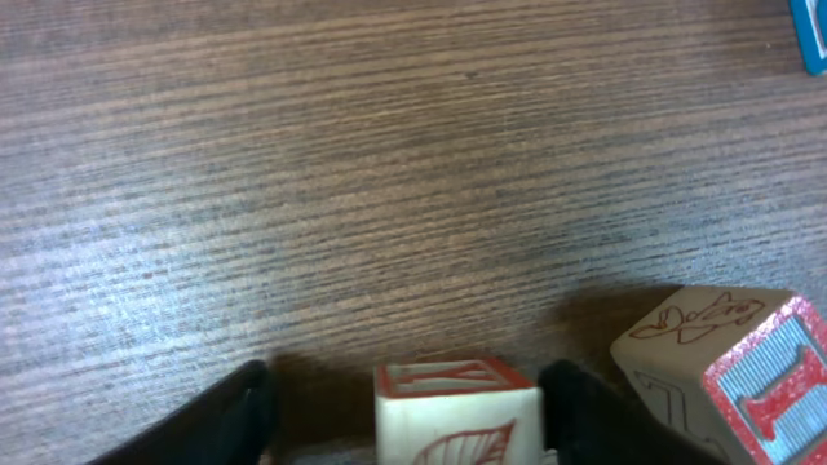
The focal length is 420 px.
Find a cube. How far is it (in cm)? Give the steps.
Position in the image: (458, 407)
Edges: (376, 412), (539, 412)
Apparent size = 539 - 376 = 163 px
Actual size ≈ 3.2 cm
Depth = focal length · actual size / apparent size = 420 · 3.2 / 163 = 8.2 cm
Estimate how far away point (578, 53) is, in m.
0.120
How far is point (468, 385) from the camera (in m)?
0.086
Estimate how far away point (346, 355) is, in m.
0.105
